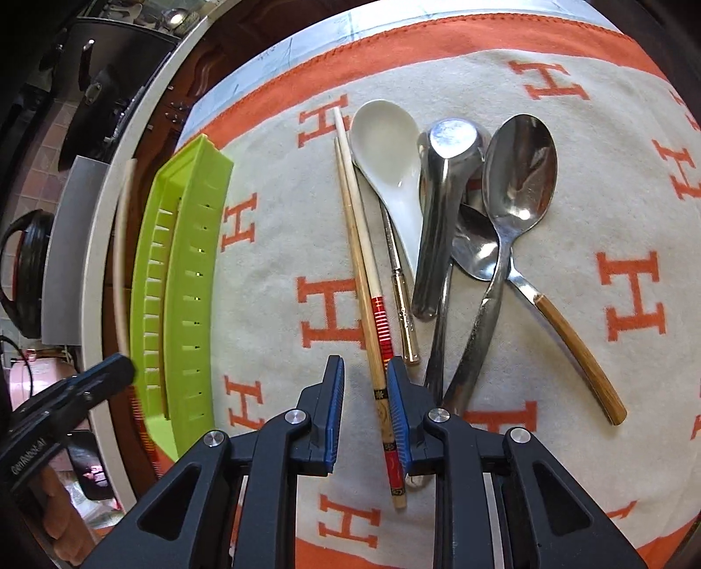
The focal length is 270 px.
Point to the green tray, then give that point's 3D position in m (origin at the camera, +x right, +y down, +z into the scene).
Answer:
[184,272], at (-0.145, -0.024, 0.184)

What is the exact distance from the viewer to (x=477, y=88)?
12.6 cm

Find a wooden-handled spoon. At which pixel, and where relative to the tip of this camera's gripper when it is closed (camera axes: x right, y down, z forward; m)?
[578,350], offset (0.098, -0.014, -0.037)

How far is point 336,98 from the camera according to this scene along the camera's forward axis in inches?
6.83

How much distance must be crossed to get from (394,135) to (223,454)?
0.164 metres

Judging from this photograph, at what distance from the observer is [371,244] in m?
0.151

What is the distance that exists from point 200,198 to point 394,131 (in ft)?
0.558

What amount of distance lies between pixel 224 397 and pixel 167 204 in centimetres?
23.6

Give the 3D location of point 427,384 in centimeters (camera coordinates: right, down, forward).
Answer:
(3.3, 4.2, 13.0)

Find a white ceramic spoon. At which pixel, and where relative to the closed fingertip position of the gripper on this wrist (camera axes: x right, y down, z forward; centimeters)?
[386, 145], offset (1.2, -12.4, 0.4)

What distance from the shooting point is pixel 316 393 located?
3.64 inches

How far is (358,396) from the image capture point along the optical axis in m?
0.147

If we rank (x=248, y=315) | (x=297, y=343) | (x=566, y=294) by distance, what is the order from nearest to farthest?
(x=566, y=294) < (x=297, y=343) < (x=248, y=315)

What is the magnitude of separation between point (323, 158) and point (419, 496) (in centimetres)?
23.1

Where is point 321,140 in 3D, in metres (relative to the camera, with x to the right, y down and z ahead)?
(-0.031, -0.120, 0.174)

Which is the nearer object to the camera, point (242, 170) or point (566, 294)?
point (566, 294)

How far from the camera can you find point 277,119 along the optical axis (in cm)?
20.1

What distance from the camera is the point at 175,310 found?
0.176 meters

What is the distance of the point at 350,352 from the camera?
5.97 inches

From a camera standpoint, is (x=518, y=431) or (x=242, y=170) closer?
(x=518, y=431)

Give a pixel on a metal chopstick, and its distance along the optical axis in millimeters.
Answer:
(401, 289), 138 millimeters
